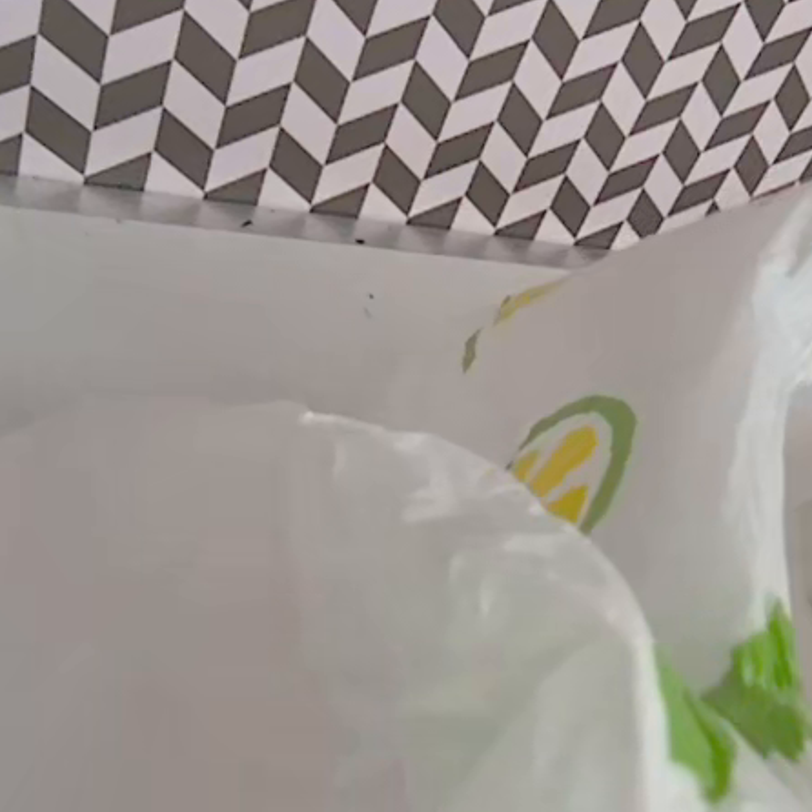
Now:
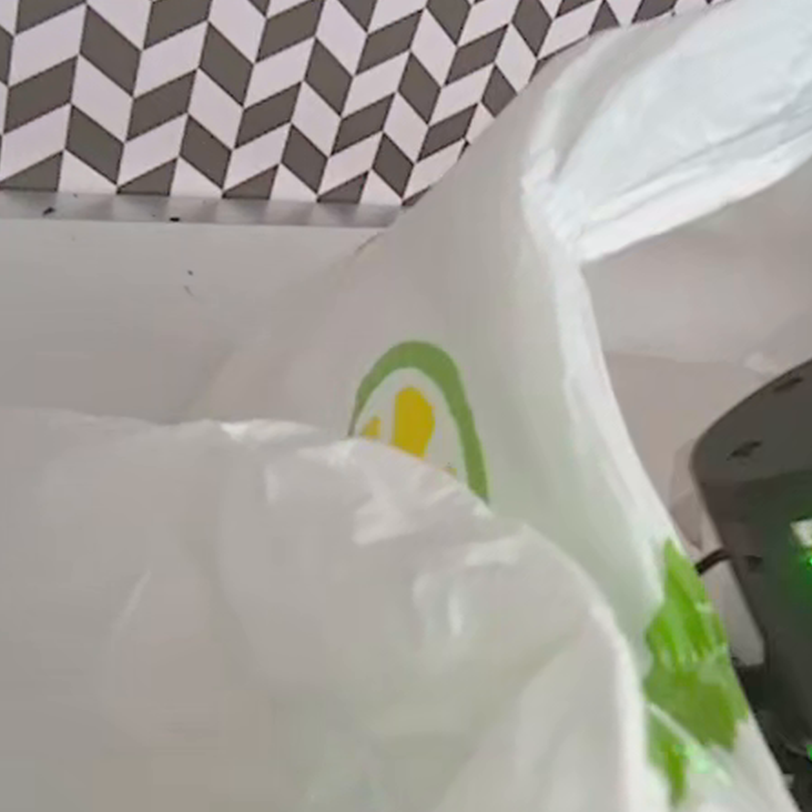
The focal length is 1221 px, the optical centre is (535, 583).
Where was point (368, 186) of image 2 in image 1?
[544, 225]
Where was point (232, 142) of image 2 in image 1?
[422, 173]
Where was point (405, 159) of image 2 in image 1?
[582, 202]
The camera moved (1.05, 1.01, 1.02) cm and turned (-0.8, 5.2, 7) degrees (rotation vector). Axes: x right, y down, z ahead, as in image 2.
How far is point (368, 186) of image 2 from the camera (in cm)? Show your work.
Same point in image 1: (544, 225)
Lens distortion: small, but non-square pixels can throw off triangulation
Depth ≈ 61.0 cm
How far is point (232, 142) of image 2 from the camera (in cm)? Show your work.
Same point in image 1: (422, 173)
Lens distortion: small, but non-square pixels can throw off triangulation
Depth ≈ 54.7 cm
